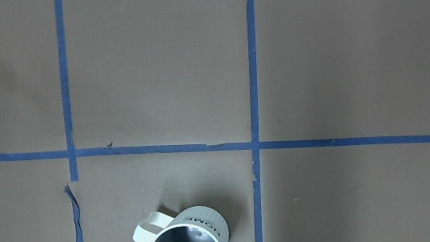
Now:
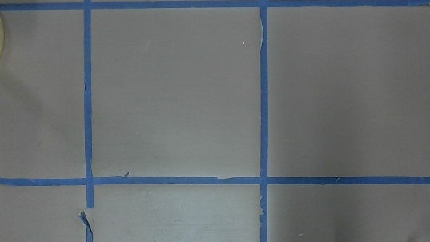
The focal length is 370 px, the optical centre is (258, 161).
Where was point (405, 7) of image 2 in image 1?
out of view
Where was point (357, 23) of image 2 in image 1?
out of view
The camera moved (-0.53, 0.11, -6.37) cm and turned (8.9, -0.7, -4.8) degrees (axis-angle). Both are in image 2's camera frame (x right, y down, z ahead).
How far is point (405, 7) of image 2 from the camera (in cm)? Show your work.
In image 1: out of view, so can't triangulate
Estimated depth ≈ 49.3 cm
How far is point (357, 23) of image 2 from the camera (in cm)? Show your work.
In image 1: out of view, so can't triangulate
Estimated depth ≈ 49.5 cm
